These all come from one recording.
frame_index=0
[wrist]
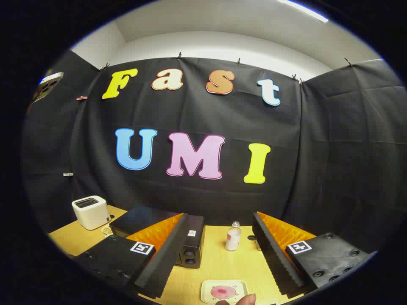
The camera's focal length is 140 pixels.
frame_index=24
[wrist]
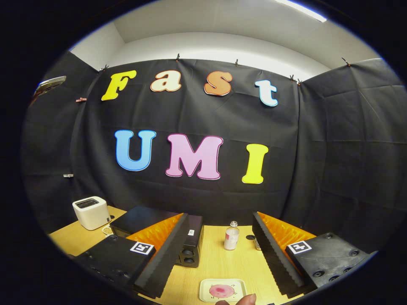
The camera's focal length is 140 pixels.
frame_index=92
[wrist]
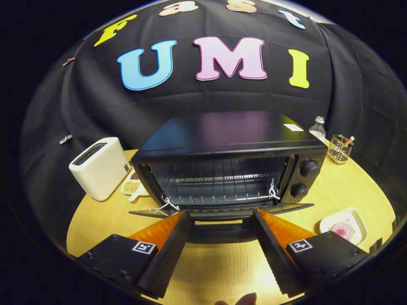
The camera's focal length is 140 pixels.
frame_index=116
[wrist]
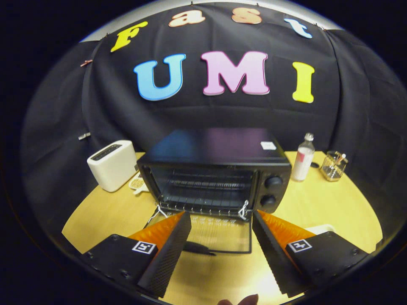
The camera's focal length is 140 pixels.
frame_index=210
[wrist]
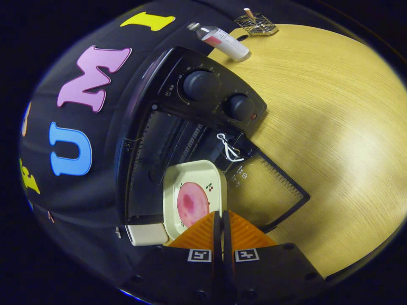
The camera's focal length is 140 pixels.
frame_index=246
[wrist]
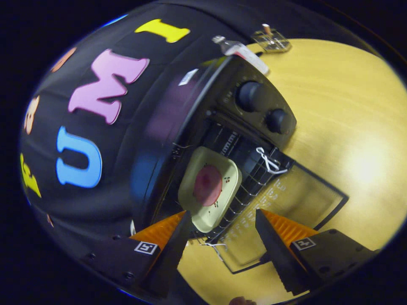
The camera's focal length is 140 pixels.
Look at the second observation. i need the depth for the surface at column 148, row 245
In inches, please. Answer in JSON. {"value_in": 2.6}
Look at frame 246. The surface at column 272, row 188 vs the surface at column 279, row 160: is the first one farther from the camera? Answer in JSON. {"value": true}
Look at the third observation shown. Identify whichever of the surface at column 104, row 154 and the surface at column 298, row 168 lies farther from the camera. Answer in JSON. {"value": "surface at column 104, row 154"}
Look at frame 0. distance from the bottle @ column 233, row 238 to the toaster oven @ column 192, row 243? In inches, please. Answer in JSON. {"value_in": 8.8}
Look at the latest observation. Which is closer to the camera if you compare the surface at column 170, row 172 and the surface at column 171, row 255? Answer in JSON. {"value": "surface at column 171, row 255"}
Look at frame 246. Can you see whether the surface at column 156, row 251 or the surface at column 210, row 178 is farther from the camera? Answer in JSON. {"value": "surface at column 210, row 178"}
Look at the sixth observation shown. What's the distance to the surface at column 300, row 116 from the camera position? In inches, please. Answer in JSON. {"value_in": 8.4}
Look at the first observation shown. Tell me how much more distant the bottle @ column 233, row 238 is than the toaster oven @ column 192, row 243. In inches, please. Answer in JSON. {"value_in": 5.1}
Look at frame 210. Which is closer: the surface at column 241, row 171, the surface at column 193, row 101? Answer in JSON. {"value": "surface at column 193, row 101"}
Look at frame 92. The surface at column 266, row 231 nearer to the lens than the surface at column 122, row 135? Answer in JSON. {"value": true}
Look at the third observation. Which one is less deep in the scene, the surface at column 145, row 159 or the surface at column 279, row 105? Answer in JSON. {"value": "surface at column 145, row 159"}
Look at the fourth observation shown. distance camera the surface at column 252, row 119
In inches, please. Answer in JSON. {"value_in": 28.2}
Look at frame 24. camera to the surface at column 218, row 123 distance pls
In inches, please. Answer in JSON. {"value_in": 34.6}
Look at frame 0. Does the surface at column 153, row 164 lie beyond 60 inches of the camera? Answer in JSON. {"value": false}
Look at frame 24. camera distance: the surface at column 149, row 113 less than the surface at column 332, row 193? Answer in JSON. {"value": false}
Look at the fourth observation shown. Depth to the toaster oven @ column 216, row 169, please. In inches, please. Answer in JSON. {"value_in": 10.1}
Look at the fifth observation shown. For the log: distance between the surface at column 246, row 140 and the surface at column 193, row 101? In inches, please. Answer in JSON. {"value_in": 4.2}
